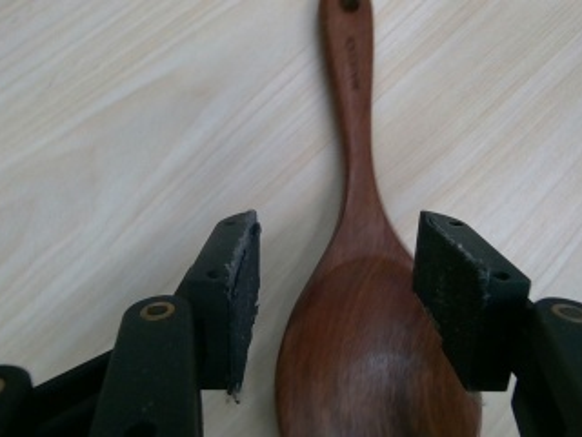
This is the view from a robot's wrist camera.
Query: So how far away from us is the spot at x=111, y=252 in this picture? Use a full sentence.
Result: The estimated depth of the spot at x=111, y=252 from the camera is 15.8 cm.
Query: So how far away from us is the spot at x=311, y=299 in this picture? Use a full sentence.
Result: The estimated depth of the spot at x=311, y=299 from the camera is 14.7 cm.
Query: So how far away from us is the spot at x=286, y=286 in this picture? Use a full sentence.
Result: The estimated depth of the spot at x=286, y=286 from the camera is 16.0 cm.
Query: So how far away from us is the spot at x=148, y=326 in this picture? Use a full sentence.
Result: The estimated depth of the spot at x=148, y=326 from the camera is 6.5 cm.
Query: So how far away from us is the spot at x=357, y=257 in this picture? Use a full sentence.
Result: The estimated depth of the spot at x=357, y=257 from the camera is 15.1 cm.
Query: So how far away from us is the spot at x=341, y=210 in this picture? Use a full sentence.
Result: The estimated depth of the spot at x=341, y=210 from the camera is 15.8 cm.
